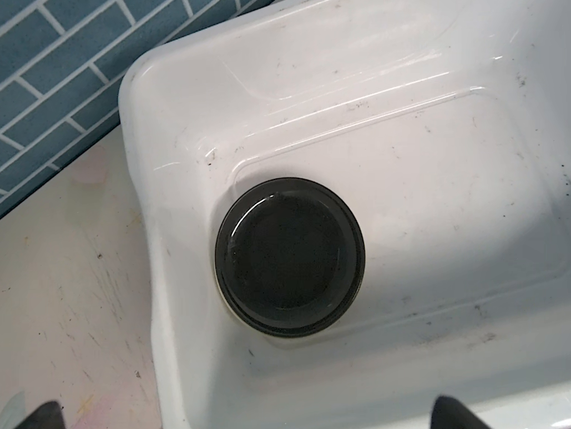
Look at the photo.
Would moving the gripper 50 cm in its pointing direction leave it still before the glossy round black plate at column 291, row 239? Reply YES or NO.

NO

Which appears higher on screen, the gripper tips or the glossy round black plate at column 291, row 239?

the glossy round black plate at column 291, row 239

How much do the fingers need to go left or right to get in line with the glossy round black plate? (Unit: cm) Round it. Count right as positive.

5

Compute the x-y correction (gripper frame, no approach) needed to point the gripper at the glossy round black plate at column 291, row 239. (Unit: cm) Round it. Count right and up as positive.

(5, -12)

